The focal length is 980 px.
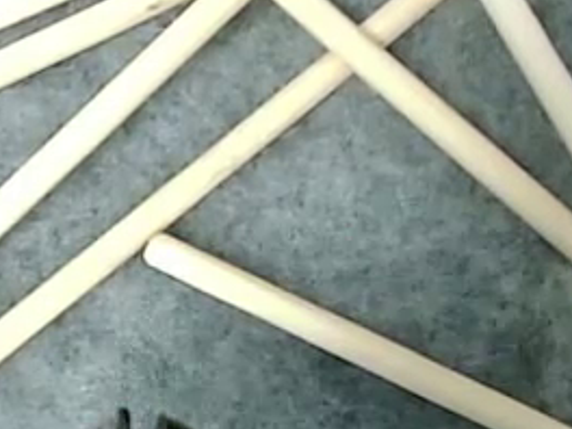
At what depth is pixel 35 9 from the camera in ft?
0.552

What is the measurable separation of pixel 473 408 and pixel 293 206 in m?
0.044

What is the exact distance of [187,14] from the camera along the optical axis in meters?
0.163

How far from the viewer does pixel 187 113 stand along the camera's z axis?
0.166 meters

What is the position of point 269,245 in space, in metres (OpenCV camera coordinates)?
(-0.003, 0.005, 0.161)

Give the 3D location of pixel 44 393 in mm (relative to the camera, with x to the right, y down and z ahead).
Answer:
(-40, 29, 156)

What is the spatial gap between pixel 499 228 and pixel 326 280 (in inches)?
1.15

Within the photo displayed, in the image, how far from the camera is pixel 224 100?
0.547 feet

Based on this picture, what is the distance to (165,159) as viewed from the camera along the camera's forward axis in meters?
0.165

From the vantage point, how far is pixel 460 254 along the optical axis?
16.1cm

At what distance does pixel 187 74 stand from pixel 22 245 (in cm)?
4.0

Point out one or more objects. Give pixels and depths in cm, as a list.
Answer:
- chopsticks (453, 388): 15.3 cm

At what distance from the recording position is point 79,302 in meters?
0.159

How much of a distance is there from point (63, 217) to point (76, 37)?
1.19 inches

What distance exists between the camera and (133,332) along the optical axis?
159 millimetres
